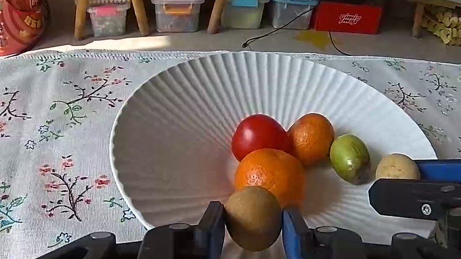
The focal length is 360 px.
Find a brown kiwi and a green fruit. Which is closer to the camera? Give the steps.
Brown kiwi: at (254, 218), depth: about 13.8 cm
Green fruit: at (349, 158), depth: about 21.4 cm
Comparison: 13.8 < 21.4
Closer: brown kiwi
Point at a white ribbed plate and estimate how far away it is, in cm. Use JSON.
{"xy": [176, 132], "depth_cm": 22.9}
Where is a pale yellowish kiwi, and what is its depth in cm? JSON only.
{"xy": [397, 167], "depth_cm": 16.8}
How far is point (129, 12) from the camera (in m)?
1.067
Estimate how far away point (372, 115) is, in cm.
26.2
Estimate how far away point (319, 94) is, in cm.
28.1
